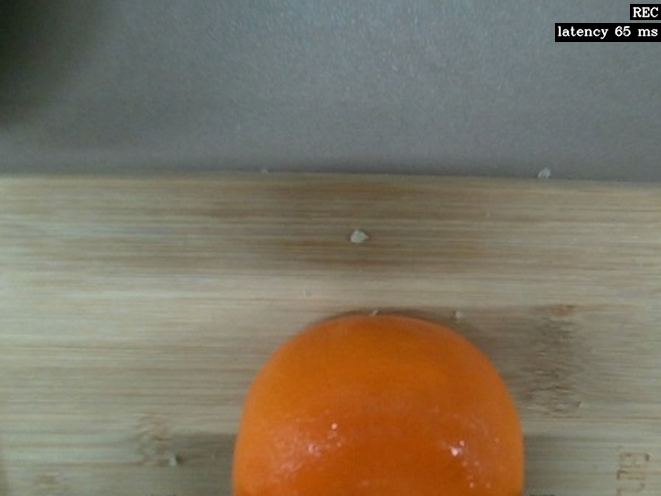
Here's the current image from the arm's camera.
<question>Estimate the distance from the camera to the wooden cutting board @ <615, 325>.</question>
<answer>roughly 0.168 m</answer>
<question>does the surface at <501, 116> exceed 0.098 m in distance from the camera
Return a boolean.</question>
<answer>true</answer>
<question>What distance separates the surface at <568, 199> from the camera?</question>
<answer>roughly 0.162 m</answer>
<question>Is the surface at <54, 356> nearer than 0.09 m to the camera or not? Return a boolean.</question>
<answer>false</answer>
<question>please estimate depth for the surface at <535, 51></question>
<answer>roughly 0.167 m</answer>
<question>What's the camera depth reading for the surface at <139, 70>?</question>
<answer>roughly 0.178 m</answer>
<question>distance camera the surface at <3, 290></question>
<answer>roughly 0.181 m</answer>
